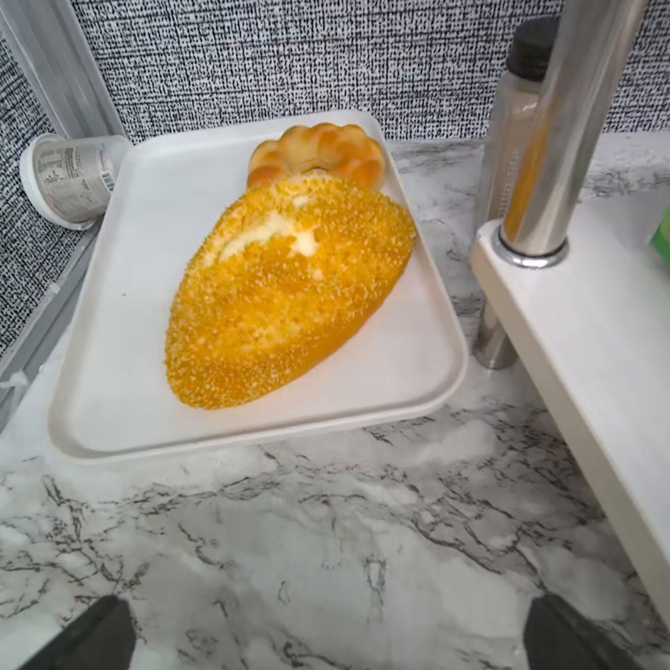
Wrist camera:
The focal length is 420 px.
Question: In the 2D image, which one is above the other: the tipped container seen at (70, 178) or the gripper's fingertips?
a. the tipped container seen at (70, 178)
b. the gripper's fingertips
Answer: a. the tipped container seen at (70, 178)

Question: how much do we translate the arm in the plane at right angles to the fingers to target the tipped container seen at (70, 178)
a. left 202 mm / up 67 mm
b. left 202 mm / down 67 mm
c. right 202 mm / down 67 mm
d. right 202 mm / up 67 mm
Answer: a. left 202 mm / up 67 mm

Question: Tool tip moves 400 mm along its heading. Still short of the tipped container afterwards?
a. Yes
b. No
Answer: b. No

